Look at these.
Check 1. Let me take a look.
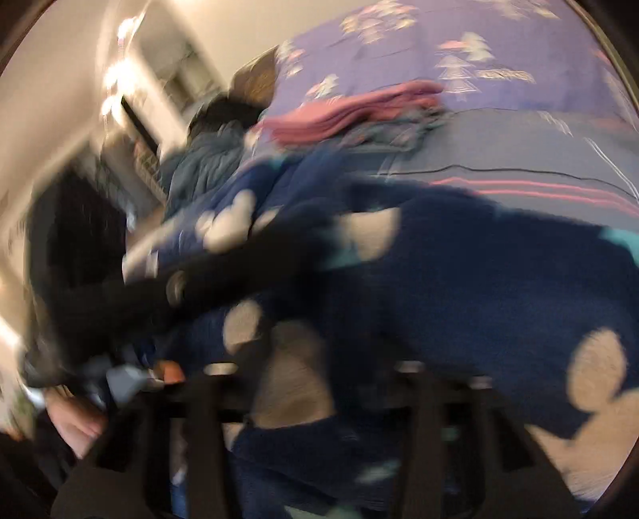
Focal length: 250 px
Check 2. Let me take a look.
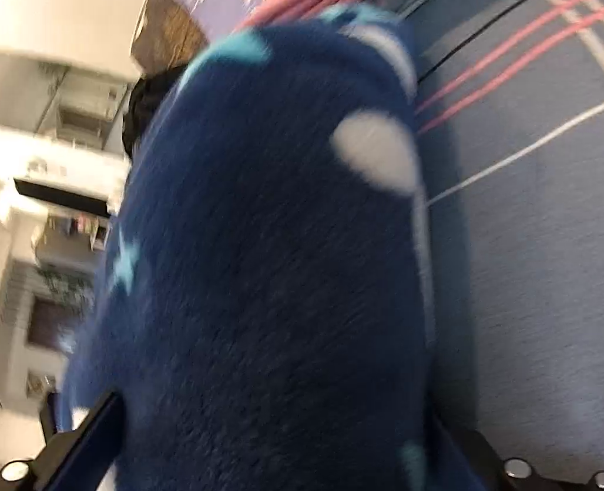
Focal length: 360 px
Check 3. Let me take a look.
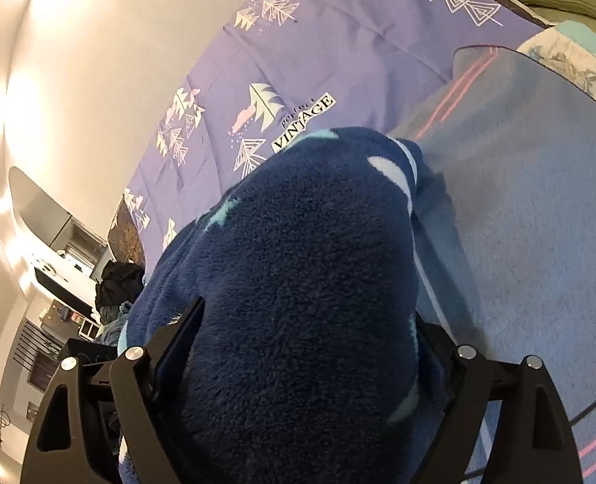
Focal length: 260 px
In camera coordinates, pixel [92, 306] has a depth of 9 feet.
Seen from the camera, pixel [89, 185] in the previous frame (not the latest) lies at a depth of 10 feet.
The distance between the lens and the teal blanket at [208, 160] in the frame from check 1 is 3 feet.
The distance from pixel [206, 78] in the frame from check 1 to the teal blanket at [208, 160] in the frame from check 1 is 12 feet.
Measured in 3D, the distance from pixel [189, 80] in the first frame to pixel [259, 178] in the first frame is 15 feet.
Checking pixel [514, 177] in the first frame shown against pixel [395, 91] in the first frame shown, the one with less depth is pixel [514, 177] in the first frame shown.
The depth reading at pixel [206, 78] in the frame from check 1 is 10 feet.
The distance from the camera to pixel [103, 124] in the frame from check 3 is 3 feet.
